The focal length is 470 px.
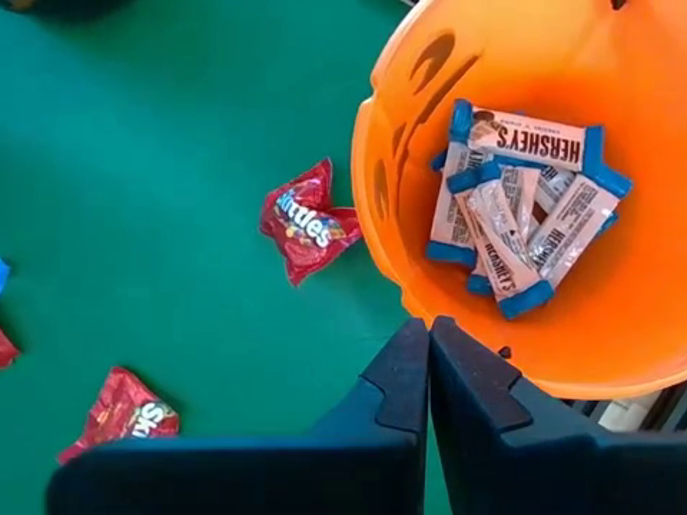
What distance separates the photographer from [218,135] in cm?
33.1

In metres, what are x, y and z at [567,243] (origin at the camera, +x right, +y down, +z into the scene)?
(0.139, -0.008, 0.276)

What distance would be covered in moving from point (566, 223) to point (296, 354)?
195mm

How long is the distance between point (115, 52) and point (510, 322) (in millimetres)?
326

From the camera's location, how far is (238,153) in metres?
0.329

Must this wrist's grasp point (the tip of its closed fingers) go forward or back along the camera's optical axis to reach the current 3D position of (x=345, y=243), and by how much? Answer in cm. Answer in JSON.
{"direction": "forward", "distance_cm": 17.7}

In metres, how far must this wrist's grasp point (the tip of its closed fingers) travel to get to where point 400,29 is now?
0.129

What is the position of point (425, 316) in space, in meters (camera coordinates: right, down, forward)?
(0.032, 0.023, 0.176)

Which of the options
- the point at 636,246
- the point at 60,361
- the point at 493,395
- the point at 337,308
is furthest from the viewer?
the point at 60,361

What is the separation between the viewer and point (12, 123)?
1.158 ft

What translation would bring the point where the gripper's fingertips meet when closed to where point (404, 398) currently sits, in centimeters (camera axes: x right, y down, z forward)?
(-1.2, 0.2, -4.1)

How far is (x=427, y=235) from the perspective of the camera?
0.976 feet

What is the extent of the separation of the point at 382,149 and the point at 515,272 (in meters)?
0.111

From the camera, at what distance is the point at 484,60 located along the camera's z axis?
0.793ft

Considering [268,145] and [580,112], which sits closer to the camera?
[580,112]

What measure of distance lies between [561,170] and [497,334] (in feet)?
0.390

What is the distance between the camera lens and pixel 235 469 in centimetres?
3.5

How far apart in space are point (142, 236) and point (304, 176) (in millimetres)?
123

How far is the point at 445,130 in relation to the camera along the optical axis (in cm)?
28.8

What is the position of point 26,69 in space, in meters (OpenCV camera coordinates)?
(-0.225, -0.135, 0.352)

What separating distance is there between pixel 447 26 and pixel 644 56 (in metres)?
0.096

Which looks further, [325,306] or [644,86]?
[325,306]

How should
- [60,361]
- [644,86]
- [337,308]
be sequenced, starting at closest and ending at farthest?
1. [644,86]
2. [337,308]
3. [60,361]

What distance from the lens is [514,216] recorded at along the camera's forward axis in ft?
0.910

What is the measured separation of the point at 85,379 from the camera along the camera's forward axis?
13.53 inches

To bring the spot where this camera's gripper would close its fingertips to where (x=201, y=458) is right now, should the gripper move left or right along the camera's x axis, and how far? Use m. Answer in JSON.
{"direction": "left", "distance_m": 0.031}
